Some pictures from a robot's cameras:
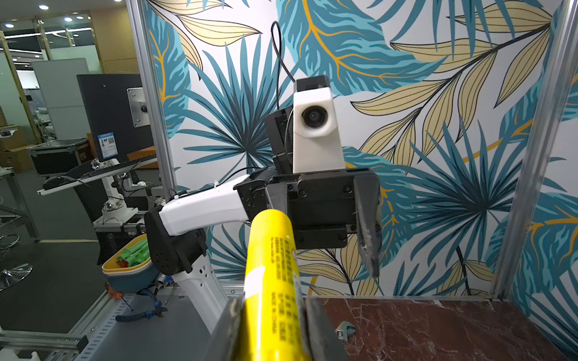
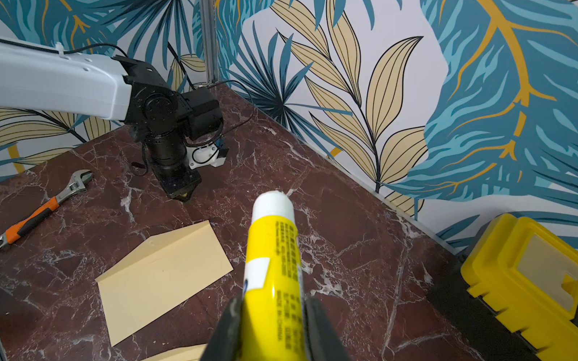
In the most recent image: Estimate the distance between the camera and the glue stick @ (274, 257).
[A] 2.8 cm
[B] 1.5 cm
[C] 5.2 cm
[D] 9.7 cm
[D] 9.7 cm
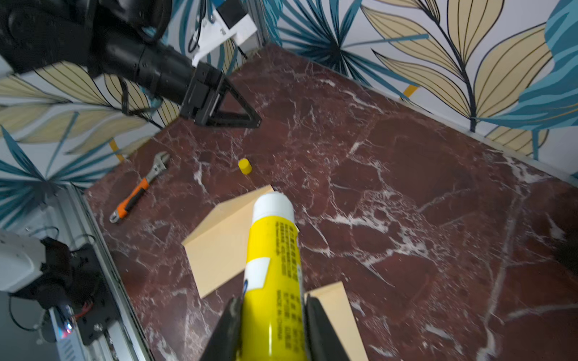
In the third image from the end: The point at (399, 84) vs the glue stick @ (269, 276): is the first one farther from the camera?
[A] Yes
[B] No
[A] Yes
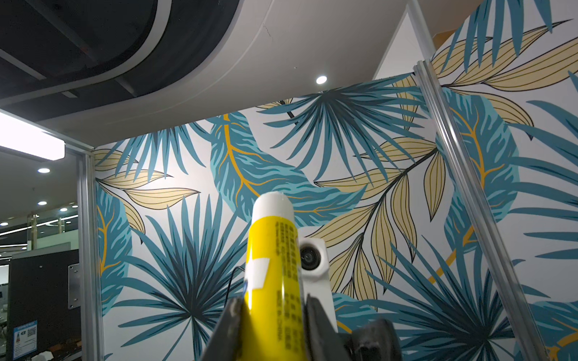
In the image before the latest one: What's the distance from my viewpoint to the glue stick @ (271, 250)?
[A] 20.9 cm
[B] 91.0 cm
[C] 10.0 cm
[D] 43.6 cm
[C] 10.0 cm
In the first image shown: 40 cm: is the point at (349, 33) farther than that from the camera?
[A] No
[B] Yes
[B] Yes
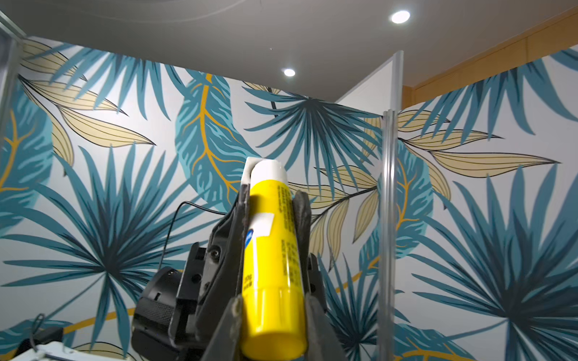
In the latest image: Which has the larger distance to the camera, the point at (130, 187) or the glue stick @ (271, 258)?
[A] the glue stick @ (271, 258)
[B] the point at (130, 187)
[B] the point at (130, 187)
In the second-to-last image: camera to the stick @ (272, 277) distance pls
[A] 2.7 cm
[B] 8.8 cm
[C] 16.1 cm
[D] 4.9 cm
[B] 8.8 cm
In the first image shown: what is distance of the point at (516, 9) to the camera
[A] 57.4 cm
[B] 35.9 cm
[A] 57.4 cm
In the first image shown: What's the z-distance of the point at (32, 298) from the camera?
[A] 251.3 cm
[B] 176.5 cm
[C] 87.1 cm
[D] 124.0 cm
[B] 176.5 cm
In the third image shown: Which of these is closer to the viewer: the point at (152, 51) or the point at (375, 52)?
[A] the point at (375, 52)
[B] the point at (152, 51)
[B] the point at (152, 51)
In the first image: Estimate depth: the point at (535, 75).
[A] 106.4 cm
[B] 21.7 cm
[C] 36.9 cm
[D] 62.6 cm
[D] 62.6 cm
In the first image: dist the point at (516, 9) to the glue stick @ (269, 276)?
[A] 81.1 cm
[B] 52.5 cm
[A] 81.1 cm
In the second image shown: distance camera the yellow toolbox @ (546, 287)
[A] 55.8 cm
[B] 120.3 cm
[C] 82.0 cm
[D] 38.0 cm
[D] 38.0 cm
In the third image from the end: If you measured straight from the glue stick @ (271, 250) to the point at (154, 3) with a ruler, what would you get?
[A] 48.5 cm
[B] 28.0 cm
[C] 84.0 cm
[B] 28.0 cm
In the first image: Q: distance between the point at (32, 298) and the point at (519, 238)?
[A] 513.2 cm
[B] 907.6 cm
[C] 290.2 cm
[C] 290.2 cm
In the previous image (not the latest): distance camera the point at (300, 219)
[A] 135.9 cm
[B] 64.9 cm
[B] 64.9 cm
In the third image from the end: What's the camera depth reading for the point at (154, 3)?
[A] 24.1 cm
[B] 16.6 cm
[A] 24.1 cm
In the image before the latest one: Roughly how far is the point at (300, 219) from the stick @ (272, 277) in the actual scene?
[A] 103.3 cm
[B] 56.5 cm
[B] 56.5 cm
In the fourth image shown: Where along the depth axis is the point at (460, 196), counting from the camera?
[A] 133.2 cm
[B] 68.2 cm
[B] 68.2 cm
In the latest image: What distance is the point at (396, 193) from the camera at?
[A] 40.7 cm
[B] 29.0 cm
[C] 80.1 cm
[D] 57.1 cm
[C] 80.1 cm
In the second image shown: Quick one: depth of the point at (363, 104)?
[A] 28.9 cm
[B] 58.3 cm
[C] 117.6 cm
[B] 58.3 cm
